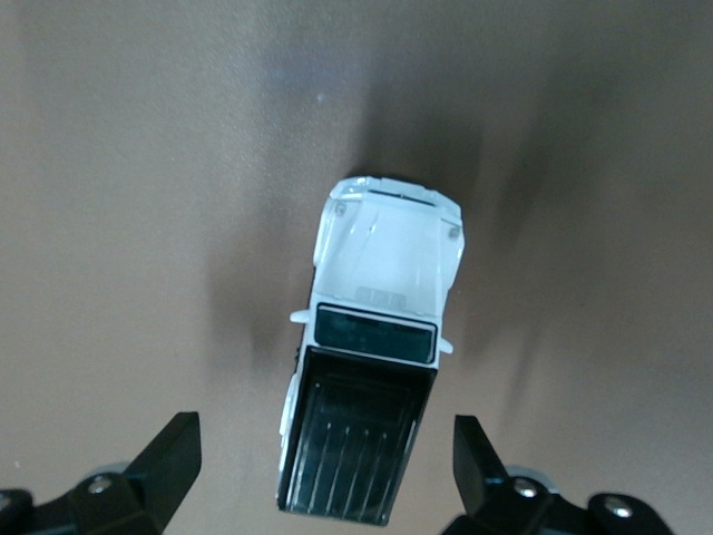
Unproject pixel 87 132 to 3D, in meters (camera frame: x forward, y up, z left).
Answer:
(0.161, 0.052, 0.102)

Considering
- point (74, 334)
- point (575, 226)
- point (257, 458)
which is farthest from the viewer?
point (257, 458)

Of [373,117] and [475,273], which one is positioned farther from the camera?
[475,273]

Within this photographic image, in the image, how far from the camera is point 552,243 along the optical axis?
174 millimetres

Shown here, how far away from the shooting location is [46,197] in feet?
0.557

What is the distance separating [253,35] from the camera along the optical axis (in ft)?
0.488

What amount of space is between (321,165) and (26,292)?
0.140 meters

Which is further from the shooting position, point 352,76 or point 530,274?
point 530,274

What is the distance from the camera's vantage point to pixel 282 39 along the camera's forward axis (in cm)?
14.9

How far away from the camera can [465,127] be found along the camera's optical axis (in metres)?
0.159

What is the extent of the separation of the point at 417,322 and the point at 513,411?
102 mm

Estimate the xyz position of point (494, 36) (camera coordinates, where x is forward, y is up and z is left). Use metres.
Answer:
(0.148, 0.081, -0.047)

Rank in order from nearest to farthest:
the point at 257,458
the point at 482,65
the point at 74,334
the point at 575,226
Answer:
the point at 482,65, the point at 575,226, the point at 74,334, the point at 257,458

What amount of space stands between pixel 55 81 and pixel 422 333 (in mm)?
158

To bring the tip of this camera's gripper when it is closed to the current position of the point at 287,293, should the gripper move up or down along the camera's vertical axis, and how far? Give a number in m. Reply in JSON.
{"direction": "up", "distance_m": 0.049}

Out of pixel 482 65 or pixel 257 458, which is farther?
pixel 257 458

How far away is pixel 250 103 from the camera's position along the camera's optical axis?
15.7cm

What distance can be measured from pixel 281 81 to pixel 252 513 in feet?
0.703

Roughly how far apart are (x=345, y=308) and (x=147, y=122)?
0.338 ft

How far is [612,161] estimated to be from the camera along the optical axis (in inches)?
6.39

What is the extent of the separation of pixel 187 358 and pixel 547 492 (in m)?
0.155

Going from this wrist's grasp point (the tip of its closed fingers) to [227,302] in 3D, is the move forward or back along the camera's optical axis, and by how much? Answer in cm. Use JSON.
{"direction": "forward", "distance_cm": 2.1}

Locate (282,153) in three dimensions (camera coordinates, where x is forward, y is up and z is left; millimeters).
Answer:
(163, 44, 29)

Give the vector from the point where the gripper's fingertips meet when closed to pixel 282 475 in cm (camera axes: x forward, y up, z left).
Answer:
(-1.9, -1.0, 1.5)

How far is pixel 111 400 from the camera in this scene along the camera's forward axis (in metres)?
0.204

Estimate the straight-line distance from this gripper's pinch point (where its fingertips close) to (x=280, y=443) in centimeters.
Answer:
6.2

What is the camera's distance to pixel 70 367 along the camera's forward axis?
0.198m
